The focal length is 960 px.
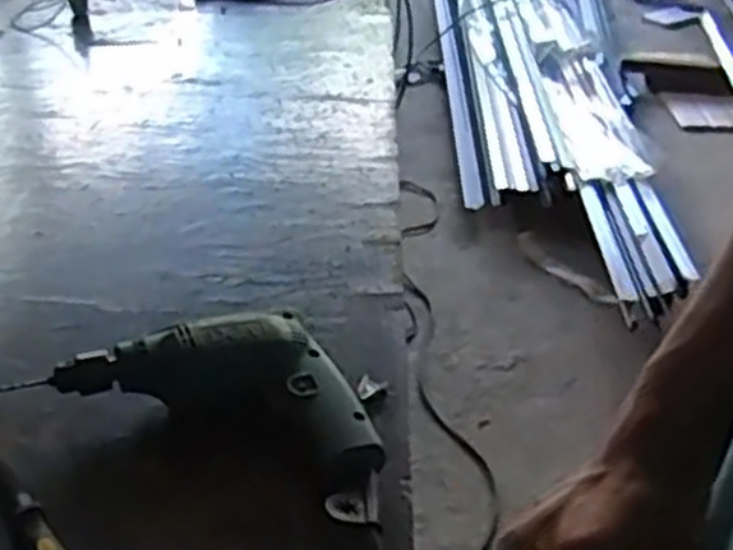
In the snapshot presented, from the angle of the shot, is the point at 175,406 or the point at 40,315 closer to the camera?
the point at 175,406

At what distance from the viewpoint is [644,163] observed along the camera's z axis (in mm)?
2662

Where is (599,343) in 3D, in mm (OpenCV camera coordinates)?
(481, 141, 2113)

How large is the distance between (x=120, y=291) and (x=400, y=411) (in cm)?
28.3

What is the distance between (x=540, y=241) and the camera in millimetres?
2463

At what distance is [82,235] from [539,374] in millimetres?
1312

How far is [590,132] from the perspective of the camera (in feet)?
9.481

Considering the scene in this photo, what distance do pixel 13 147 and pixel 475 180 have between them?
5.774 feet

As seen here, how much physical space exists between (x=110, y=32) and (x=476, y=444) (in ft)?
3.343

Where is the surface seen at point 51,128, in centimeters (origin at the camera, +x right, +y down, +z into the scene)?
(-39.2, -18.3, 114.4)

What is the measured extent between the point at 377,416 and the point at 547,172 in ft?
6.603

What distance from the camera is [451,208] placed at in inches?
108.39

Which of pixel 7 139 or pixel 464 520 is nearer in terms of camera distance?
pixel 7 139

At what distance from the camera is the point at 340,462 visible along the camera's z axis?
62.7 centimetres

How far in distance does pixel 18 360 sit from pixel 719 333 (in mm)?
531

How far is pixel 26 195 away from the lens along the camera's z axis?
975mm

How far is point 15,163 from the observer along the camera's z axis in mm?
1046

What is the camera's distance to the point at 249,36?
4.852ft

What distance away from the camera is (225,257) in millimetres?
895

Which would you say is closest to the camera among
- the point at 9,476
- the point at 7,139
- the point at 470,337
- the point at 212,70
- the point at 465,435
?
the point at 9,476

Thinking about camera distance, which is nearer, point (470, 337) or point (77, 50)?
point (77, 50)

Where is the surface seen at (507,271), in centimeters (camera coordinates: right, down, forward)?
(33.4, -1.3, 239.5)

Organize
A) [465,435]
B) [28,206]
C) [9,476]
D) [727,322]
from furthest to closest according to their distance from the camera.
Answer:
[465,435]
[28,206]
[9,476]
[727,322]
